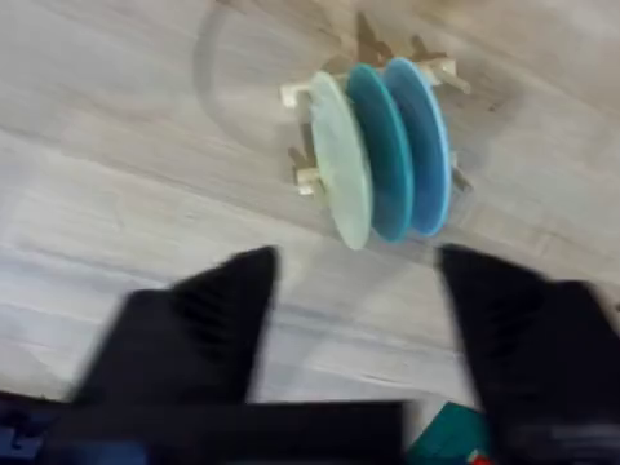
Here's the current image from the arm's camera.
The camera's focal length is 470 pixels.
1. From the camera, how far is the teal plate near x=382, y=149?
Maybe 27.4 cm.
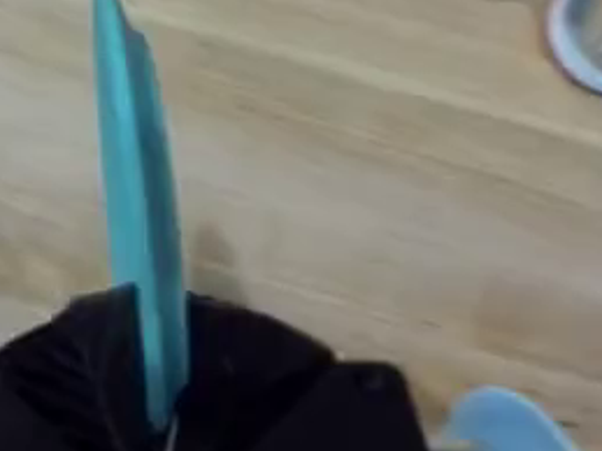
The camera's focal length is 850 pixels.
2. From the camera, how far is the teal plate near x=138, y=194?
Maybe 16.0 cm.
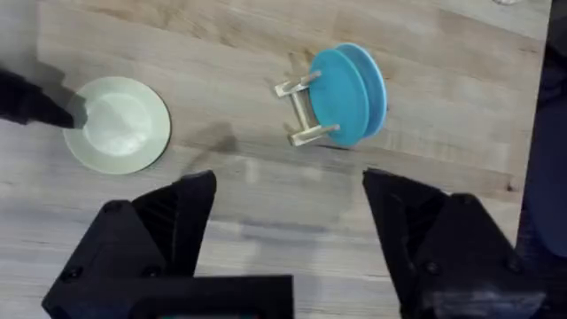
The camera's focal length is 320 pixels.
3. From the camera, how far is the rack near x=301, y=112?
Maybe 43.1 cm.
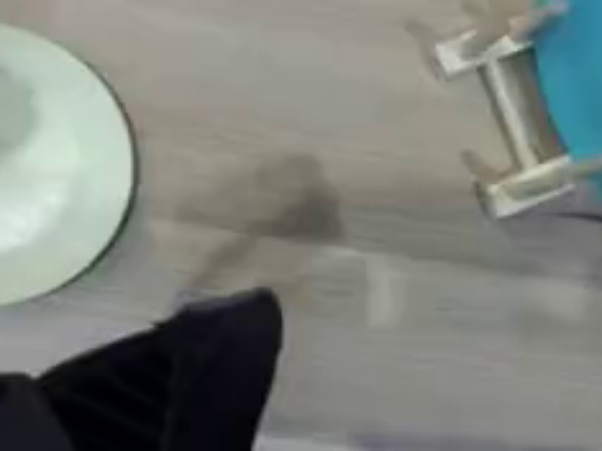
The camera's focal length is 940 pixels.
4. From the camera, how far is the dish rack near x=516, y=114?
Maybe 42.1 cm.
